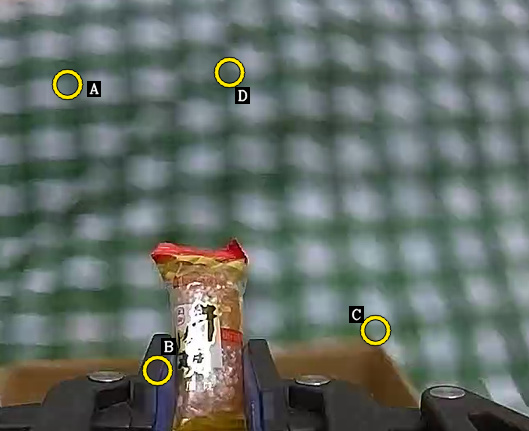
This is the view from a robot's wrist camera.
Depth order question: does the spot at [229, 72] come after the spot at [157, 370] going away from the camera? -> yes
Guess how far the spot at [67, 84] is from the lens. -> 65.0 cm
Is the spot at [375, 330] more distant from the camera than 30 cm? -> yes
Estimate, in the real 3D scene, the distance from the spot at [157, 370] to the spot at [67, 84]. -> 60.1 cm
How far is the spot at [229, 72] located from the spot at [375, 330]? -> 32.0 cm
